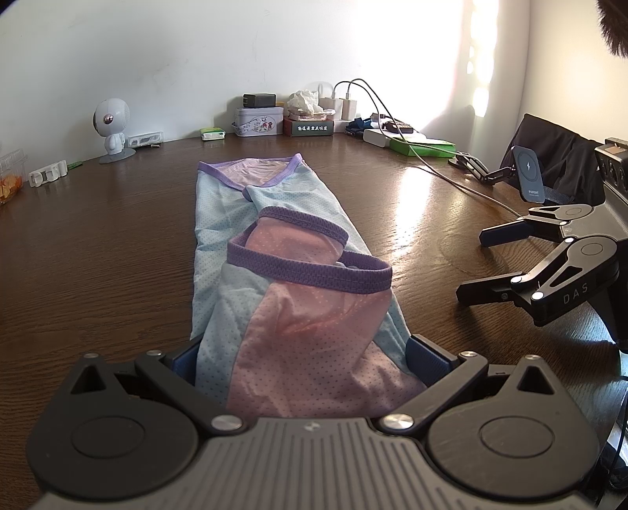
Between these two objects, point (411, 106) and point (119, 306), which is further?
point (411, 106)

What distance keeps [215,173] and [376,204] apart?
191 millimetres

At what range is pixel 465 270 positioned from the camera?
0.764ft

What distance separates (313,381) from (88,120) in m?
0.758

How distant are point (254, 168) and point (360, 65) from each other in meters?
0.554

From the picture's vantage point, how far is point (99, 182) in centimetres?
37.5

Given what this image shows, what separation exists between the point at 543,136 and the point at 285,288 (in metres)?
1.011

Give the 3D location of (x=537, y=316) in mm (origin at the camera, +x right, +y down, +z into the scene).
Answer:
(113, 25, 118)

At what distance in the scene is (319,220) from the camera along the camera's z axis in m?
0.154

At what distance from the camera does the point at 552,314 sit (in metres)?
0.114

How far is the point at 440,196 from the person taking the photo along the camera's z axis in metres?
0.367

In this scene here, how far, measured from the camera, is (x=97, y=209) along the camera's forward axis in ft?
0.960

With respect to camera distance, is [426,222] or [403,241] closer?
[403,241]

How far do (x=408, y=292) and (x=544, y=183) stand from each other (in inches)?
32.31

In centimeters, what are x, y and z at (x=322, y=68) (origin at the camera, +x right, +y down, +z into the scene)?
(1.5, -50.6, 62.3)

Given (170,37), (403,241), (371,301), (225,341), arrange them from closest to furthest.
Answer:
(225,341) < (371,301) < (403,241) < (170,37)

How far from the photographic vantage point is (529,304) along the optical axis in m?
0.127

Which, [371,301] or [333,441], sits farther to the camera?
[371,301]

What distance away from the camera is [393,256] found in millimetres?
241

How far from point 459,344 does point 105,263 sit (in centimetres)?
28.5

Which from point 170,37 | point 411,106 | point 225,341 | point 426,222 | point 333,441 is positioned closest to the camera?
point 333,441

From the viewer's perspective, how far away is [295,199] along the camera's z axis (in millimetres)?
253

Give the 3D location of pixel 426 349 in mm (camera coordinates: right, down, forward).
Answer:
(46, 35, 113)
